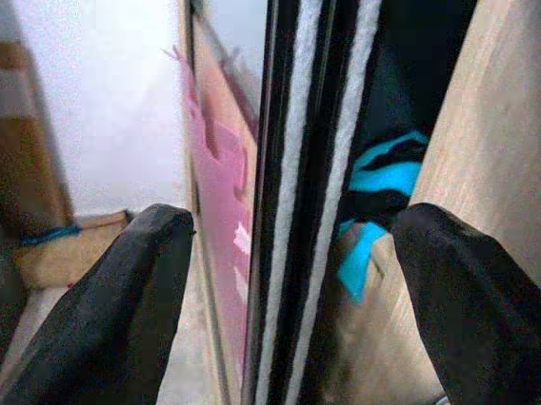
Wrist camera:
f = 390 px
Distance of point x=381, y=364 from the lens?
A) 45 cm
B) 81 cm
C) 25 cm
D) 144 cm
A)
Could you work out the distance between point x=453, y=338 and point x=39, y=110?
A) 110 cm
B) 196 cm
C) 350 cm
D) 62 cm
A)
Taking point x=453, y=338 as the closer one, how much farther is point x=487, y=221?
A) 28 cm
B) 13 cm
A)
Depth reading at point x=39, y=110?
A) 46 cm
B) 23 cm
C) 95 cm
C)
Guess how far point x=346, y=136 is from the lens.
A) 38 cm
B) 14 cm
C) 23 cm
C)
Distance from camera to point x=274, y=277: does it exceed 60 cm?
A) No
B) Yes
A)
